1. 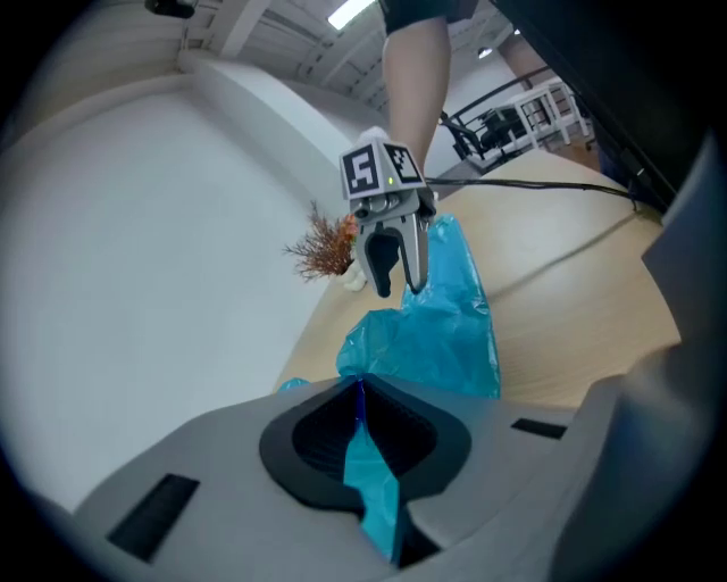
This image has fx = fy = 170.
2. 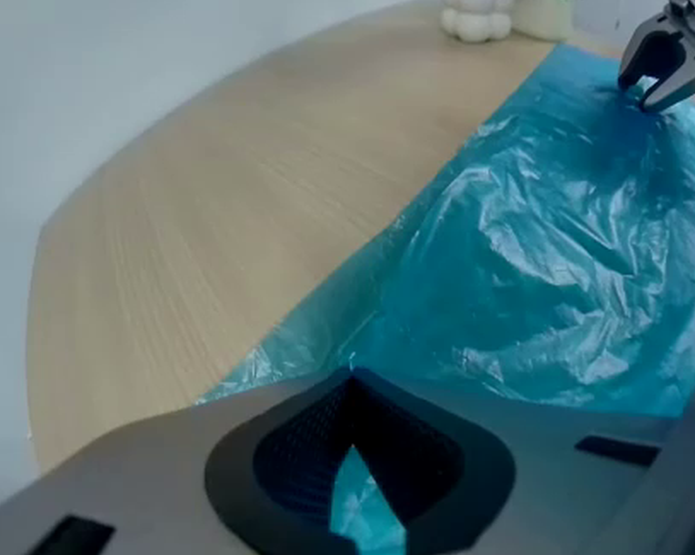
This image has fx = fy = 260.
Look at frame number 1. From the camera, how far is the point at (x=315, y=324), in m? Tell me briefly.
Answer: The scene depth at the point at (x=315, y=324) is 0.719 meters.
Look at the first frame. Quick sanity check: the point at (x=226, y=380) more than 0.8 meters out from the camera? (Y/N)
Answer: N.
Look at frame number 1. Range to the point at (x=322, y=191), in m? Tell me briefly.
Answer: The point at (x=322, y=191) is at a depth of 0.974 meters.
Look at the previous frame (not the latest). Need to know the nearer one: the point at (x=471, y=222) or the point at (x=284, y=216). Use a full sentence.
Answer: Between the point at (x=284, y=216) and the point at (x=471, y=222), the nearer to the camera turns out to be the point at (x=471, y=222).
